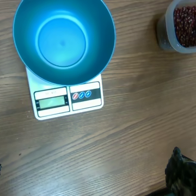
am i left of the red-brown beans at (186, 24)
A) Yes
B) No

A) Yes

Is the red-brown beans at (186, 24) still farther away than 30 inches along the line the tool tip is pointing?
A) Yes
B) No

B) No

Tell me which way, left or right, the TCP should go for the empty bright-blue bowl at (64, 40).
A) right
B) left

B) left

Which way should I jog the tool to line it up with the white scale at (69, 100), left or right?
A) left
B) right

A) left

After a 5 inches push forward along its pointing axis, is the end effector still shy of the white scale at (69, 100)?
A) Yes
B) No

A) Yes

